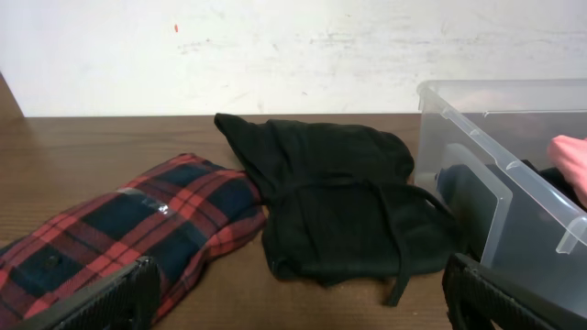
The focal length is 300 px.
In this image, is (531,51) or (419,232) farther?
(531,51)

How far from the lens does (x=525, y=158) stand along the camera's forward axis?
405 mm

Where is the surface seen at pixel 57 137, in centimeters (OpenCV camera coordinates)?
(-43.0, -5.2, 53.0)

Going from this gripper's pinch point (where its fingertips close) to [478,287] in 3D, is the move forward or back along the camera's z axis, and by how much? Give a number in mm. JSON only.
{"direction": "back", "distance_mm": 22}

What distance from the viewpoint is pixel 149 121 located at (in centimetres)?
58.0

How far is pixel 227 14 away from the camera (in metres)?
0.51

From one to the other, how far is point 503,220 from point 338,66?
40.9cm

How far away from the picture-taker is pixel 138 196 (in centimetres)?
29.2

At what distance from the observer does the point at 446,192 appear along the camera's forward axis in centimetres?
32.5

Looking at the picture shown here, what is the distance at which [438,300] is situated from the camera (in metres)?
0.26

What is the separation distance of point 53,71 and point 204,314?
1.912 feet

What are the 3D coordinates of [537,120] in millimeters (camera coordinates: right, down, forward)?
(312, -58, 381)

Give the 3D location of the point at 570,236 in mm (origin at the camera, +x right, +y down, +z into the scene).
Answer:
(149, 38, 160)

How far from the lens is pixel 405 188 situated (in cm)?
31.8

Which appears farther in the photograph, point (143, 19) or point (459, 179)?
point (143, 19)

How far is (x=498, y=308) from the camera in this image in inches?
2.61

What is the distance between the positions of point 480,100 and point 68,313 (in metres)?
0.42

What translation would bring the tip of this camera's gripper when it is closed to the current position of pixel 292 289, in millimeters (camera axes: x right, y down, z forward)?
(-3, 79, 175)

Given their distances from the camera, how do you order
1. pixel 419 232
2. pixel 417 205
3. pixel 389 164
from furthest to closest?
1. pixel 389 164
2. pixel 417 205
3. pixel 419 232

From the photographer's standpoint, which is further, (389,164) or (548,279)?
(389,164)

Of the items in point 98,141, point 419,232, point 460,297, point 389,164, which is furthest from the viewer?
point 98,141

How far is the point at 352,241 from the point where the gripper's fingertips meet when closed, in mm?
165

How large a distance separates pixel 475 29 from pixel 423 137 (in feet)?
1.02

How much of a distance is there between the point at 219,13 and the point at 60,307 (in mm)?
541

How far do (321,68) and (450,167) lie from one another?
13.05 inches

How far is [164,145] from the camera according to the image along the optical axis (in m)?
0.50

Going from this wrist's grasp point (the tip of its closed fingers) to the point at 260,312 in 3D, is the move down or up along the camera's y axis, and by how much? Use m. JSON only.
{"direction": "down", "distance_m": 0.091}
